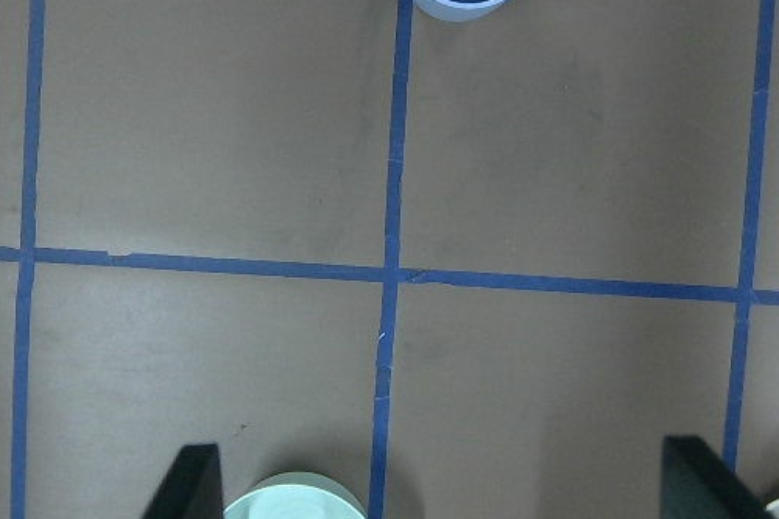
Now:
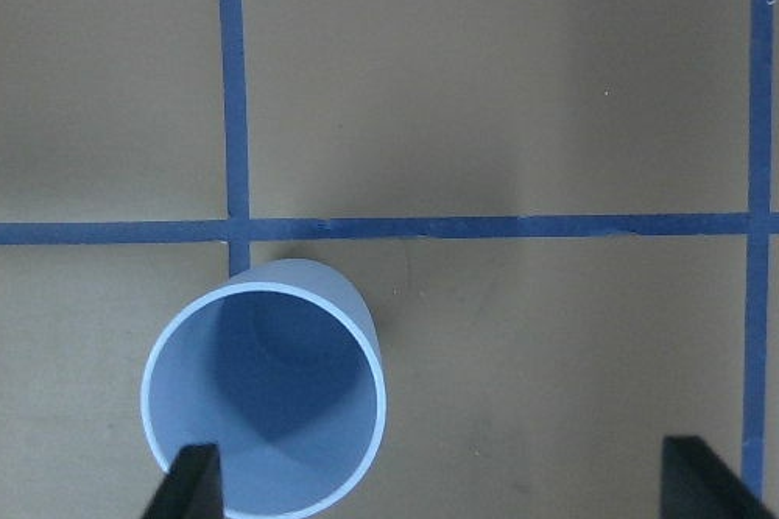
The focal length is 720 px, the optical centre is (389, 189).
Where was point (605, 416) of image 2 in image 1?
[658, 65]
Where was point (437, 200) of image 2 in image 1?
out of view
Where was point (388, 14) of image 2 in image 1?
out of view
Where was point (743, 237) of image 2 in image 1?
out of view
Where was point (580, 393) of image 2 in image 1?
[642, 46]
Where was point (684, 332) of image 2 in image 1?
[717, 7]
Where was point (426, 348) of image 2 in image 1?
[536, 7]
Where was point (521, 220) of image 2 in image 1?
out of view
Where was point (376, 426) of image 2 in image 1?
out of view
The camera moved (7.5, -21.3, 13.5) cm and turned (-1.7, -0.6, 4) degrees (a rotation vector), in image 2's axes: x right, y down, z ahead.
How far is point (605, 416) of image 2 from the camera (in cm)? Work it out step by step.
In image 1: (658, 65)
Lens distortion: small
Corrected for the turn = (658, 65) rotated by (1.7, 0.6, -4) degrees = (658, 23)
Shift in y = 23 - 416 = -393 px
Pixels from centre = 23 - 189 = -166 px
Depth = (focal length * move down - pixels from centre * move ahead) / shift = (720 * (-21.3) - (-166) * 13.5) / (-393) = (-15336 - (-2241)) / (-393) = -13095 / (-393) = 33.3 cm
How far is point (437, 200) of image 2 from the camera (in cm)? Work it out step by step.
In image 1: out of view, so can't triangulate
Depth ≈ 32.5 cm
